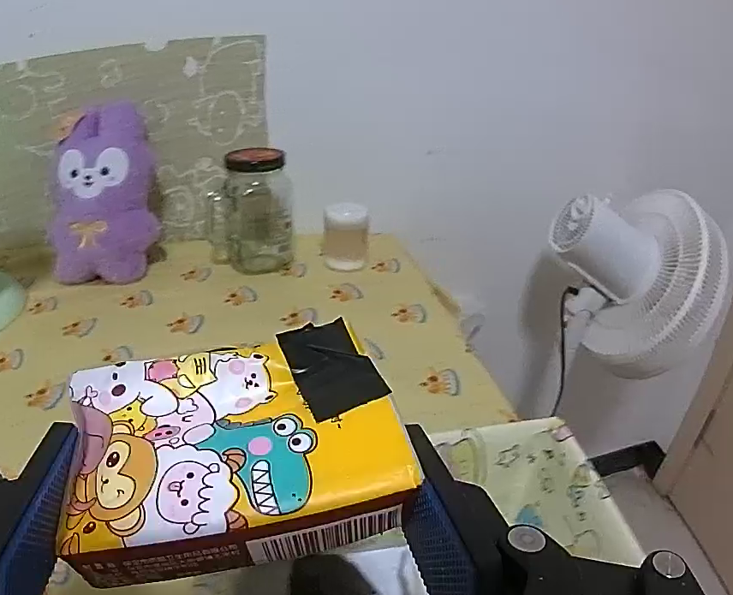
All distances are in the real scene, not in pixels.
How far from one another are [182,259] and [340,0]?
0.400 meters

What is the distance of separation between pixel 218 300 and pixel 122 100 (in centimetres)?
29.7

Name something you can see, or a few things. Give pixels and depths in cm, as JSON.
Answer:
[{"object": "fabric storage box", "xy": [541, 465], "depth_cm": 28.3}, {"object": "white fan", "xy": [644, 276], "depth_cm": 68.2}, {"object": "yellow tissue pack", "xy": [233, 448], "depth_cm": 9.8}]

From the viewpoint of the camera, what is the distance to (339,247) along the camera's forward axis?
2.107 feet

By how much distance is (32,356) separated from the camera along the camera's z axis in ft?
1.450

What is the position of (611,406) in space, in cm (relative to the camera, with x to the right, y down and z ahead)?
(59.2, 24.6, 113.7)

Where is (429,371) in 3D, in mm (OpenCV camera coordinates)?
(59, 66, 478)

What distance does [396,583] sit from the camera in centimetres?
27.5

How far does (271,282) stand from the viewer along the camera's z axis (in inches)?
23.89

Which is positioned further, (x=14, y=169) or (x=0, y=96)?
(x=14, y=169)

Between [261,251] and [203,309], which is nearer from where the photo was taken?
[203,309]

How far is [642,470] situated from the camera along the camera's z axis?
4.353ft

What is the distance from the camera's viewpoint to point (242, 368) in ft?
0.386

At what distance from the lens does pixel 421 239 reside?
79.5 centimetres

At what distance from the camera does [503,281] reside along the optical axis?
873 millimetres

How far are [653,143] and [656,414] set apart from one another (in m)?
0.728

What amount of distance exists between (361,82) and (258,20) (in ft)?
0.518

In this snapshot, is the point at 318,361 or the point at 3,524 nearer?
the point at 3,524
